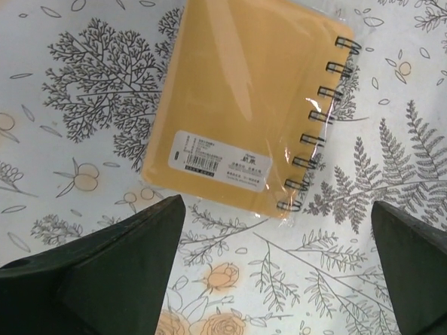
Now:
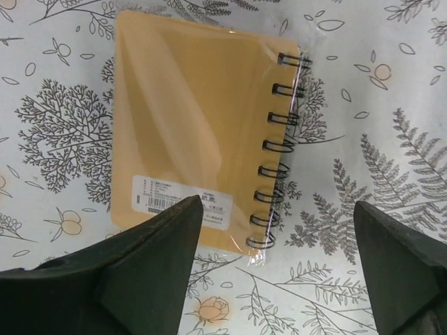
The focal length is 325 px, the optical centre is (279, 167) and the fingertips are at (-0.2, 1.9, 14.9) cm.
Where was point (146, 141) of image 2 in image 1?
[199, 97]
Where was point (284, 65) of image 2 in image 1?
[339, 46]
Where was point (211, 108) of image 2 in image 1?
[269, 74]
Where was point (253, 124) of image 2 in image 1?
[305, 94]
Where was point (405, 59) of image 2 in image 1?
[422, 61]
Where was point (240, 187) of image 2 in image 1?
[281, 152]
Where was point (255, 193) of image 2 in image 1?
[294, 158]
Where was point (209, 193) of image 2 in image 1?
[250, 155]
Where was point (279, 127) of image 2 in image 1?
[326, 100]
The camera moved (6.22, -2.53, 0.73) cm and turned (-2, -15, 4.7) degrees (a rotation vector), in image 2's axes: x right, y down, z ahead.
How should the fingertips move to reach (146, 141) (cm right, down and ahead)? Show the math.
Same point in image 1: (199, 97)
Lens distortion: small
Without the rotation = (199, 97) rotated by (2, 15, -4.7) degrees = (280, 91)
Shift in x = 280 - 146 = 134 px
Pixels from centre = 280 - 279 = 1 px
Depth = (focal length × move right - pixels from centre × move ahead) / shift = (325 × 6.22 - 1 × 0.73) / 134 = (2021.5 - 0.73) / 134 = 2020.77 / 134 = 15.1 cm
Right of the camera = (x - centre x) × depth / focal length = (146 - 279) × 15.1 / 325 = -6.2 cm
Down from the camera = (y - centre y) × depth / focal length = (141 - 167) × 15.1 / 325 = -1.2 cm
From the fingertips = (right, down, depth) - fingertips = (-6.2, -1.2, 15.1) - (-0.2, 1.9, 14.9) = (-6.0, -3.1, 0.2) cm
Between the fingers? no
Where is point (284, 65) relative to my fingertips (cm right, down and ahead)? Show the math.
Same point in image 1: (339, 46)
Lens distortion: small
Without the rotation = (339, 46) rotated by (2, 15, -4.7) degrees = (423, 13)
Shift in x = 423 - 284 = 139 px
Pixels from centre = 423 - 279 = 144 px
Depth = (focal length × move right - pixels from centre × move ahead) / shift = (325 × 6.22 - 144 × 0.73) / 139 = (2021.5 - 105.12) / 139 = 1916.38 / 139 = 13.8 cm
Right of the camera = (x - centre x) × depth / focal length = (284 - 279) × 13.8 / 325 = 0.2 cm
Down from the camera = (y - centre y) × depth / focal length = (65 - 167) × 13.8 / 325 = -4.3 cm
From the fingertips = (right, down, depth) - fingertips = (0.2, -4.3, 13.8) - (-0.2, 1.9, 14.9) = (0.4, -6.2, -1.1) cm
Between the fingers? no
